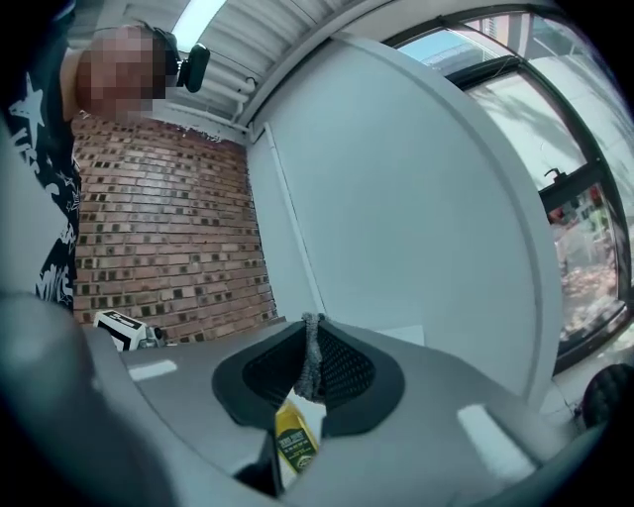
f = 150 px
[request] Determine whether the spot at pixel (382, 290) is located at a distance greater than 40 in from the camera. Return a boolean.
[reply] false
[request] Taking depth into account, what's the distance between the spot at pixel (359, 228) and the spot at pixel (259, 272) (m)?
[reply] 0.699 m
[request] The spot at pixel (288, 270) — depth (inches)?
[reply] 33.2 in
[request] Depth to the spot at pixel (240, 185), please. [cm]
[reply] 104.1 cm
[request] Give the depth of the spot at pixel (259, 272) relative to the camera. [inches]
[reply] 37.1 in
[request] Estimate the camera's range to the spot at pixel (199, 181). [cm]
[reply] 79.3 cm
